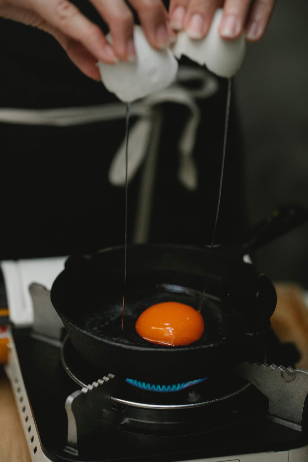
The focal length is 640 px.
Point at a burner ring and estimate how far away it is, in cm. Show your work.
Pixel: (133, 403)
Edge pixels: (62, 365), (240, 393)
Apparent size = √((240 − 62)² + (393 − 365)²) = 180 px
Real size ≈ 11.5 cm
Depth = focal length × real size / apparent size = 640 × 11.5 / 180 = 40.9 cm
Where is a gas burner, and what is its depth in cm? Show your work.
Pixel: (164, 387)
Edge pixels: (127, 382), (207, 378)
Apparent size = √((207 − 127)² + (382 − 378)²) = 80 px
Real size ≈ 5.1 cm
Depth = focal length × real size / apparent size = 640 × 5.1 / 80 = 40.8 cm
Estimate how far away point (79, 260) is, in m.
0.47
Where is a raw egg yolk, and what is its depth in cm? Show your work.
Pixel: (170, 324)
Edge pixels: (135, 323), (203, 325)
Apparent size = √((203 − 135)² + (325 − 323)²) = 68 px
Real size ≈ 4.6 cm
Depth = focal length × real size / apparent size = 640 × 4.6 / 68 = 43.3 cm
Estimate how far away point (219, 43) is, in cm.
38.0
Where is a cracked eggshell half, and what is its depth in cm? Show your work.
Pixel: (140, 70)
Edge pixels: (105, 86), (173, 56)
Apparent size = √((173 − 105)² + (86 − 56)²) = 74 px
Real size ≈ 4.5 cm
Depth = focal length × real size / apparent size = 640 × 4.5 / 74 = 38.9 cm
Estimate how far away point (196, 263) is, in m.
0.51
